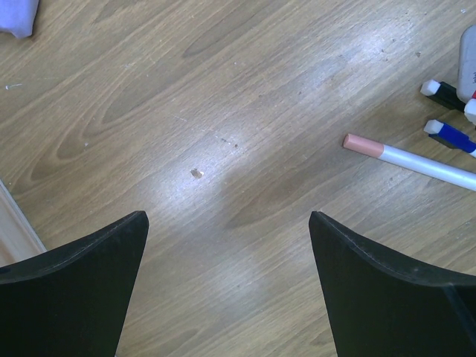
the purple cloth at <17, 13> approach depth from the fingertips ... 18.5 cm.
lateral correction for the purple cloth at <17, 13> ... Left.
